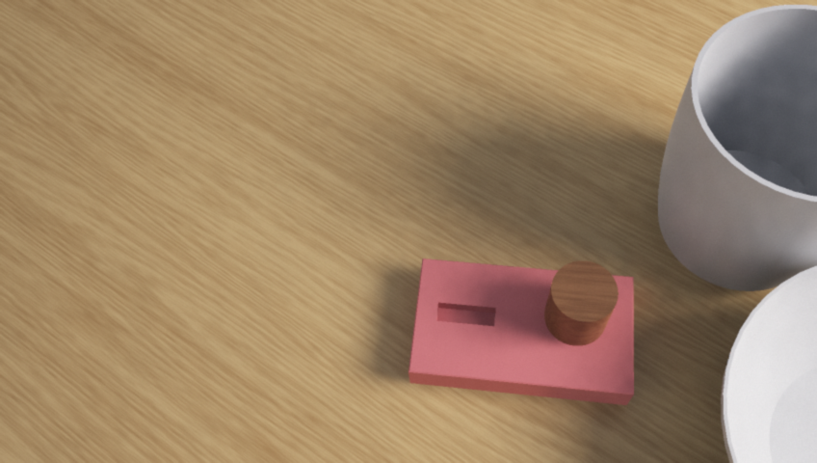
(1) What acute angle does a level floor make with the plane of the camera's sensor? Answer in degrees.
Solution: 27
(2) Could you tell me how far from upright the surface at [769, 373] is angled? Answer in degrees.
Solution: 46
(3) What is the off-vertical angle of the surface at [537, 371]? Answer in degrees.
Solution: 90
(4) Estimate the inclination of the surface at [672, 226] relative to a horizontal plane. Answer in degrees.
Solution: 81
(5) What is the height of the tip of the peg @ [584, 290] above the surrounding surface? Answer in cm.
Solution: 3
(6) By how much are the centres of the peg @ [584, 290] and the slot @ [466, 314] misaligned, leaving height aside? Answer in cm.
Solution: 4
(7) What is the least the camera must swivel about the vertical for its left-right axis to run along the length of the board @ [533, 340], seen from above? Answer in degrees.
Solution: 7
